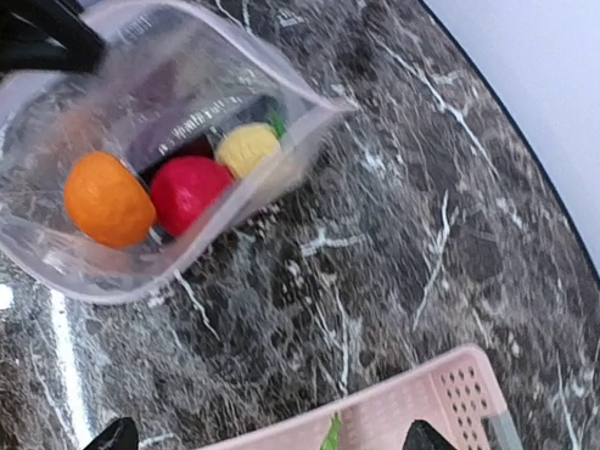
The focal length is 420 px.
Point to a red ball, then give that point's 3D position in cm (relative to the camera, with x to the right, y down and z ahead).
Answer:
(186, 190), at (-8.7, -2.7, 31.2)

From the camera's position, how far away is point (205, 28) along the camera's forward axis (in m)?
0.139

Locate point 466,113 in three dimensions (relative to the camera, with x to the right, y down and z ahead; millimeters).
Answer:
(230, -152, 530)

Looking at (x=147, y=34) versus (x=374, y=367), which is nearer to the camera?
(x=147, y=34)

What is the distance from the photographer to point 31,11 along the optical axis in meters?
0.118

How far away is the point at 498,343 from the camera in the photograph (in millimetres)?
396

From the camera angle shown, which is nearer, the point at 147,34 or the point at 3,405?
the point at 147,34

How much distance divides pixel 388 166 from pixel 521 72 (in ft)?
0.907

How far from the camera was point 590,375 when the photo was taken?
392 mm

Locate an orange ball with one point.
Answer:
(108, 198)

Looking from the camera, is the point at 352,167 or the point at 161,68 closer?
the point at 161,68

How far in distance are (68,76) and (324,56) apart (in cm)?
44.3

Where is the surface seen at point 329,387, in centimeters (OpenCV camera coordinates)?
(2.8, 14.6, 35.7)

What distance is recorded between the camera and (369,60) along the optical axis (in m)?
0.549

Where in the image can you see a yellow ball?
(247, 147)

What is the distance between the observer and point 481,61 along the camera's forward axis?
23.20 inches

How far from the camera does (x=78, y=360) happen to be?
0.332 meters

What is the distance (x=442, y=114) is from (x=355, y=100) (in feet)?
0.393

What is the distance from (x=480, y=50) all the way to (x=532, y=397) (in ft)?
1.659

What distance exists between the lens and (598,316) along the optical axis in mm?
426
